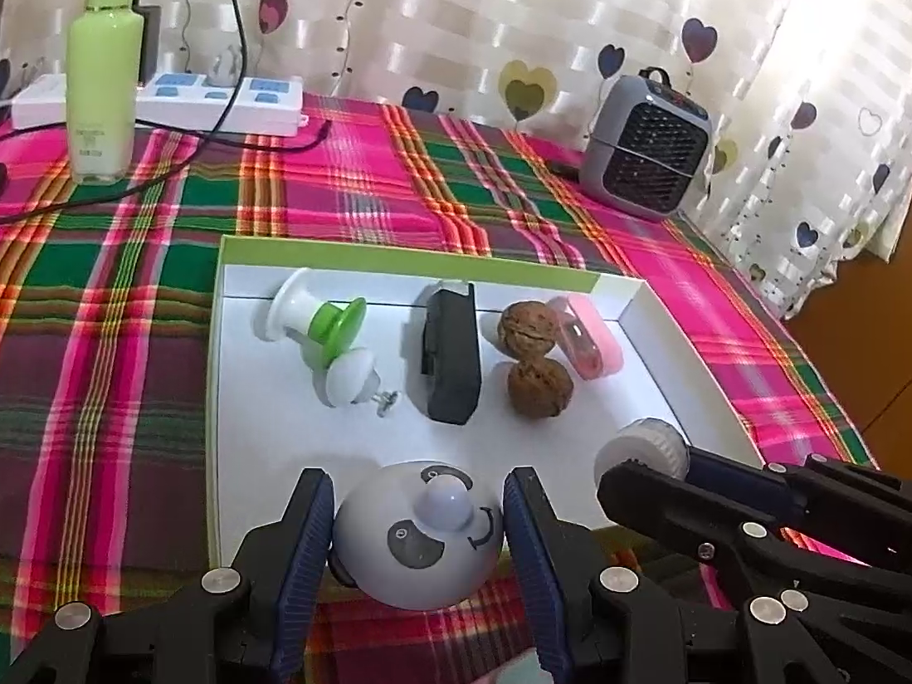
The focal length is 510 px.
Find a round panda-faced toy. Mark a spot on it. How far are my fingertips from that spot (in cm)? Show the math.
Where the fingertips would meet: pixel (415, 485), depth ≈ 13.1 cm
Round panda-faced toy: pixel (419, 534), depth ≈ 10.6 cm
Ahead = object depth - fingertip depth = 10.6 - 13.1 = -2.5 cm
Right of the fingertips ≈ 0.1 cm
Down from the fingertips ≈ 0.5 cm
Total distance = sqrt(ahead^2 + right^2 + down^2) = sqrt((-2.5)^2 + 0.1^2 + 0.5^2) = 2.6 cm
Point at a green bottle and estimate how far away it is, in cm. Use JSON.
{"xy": [106, 32], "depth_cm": 20.2}
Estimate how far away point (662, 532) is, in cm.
11.8
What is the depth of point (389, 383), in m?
0.221
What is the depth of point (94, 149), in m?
0.247
